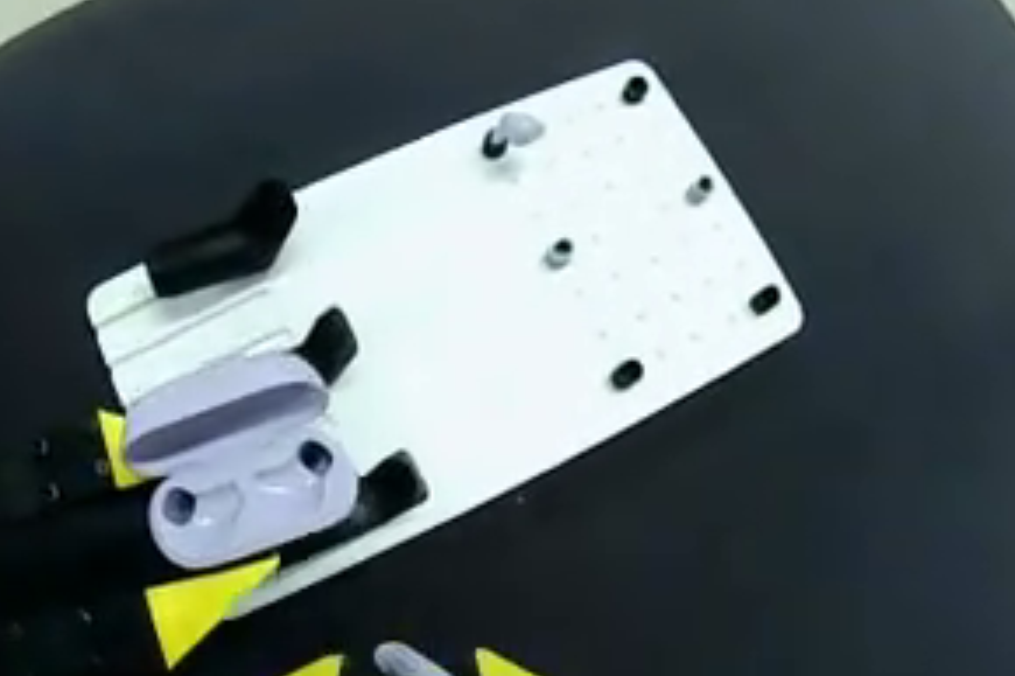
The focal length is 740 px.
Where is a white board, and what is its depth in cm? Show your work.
Pixel: (495, 348)
Opposite edges: (368, 161), (524, 486)
Size in pixels = sqrt((524 - 368)^2 + (486 - 161)^2) = 361 px
True size: about 16.0 cm
Depth = focal length * true size / size in pixels = 740 * 16.0 / 361 = 32.8 cm
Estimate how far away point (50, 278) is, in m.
0.315
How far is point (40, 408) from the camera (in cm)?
30.3
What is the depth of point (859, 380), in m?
0.324
